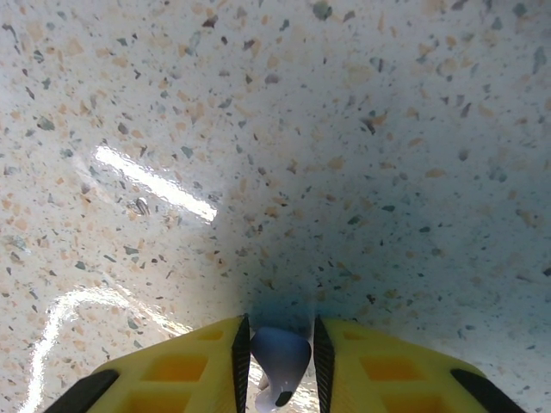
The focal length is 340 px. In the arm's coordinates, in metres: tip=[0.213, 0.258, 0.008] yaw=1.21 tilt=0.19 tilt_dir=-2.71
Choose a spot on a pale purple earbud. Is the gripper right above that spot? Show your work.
Pale purple earbud: pixel (280, 357)
Going straight down, the gripper lands at: (281, 335)
Gap right in the image ≈ 0.001 m
Gap up in the image ≈ -0.002 m
Image right, in the arm's axes = (cos(yaw), sin(yaw)) = (cos(1.21), sin(1.21)) = (0.353, 0.936)
Image up, in the arm's axes = (-sin(yaw), cos(yaw)) = (-0.936, 0.353)
Move = gap right · image right + gap up · image up = 0.001 · (0.353, 0.936) + (-0.002) · (-0.936, 0.353) = (0.002, 0.000) m
Target = tip + move = (0.213, 0.258) + (0.002, 0.000) = (0.215, 0.258) m
Distance to move = √(0.002² + 0.000²) = 0.002 m
Lined up (within 0.02 m)? 0.002 < 0.02, so yes
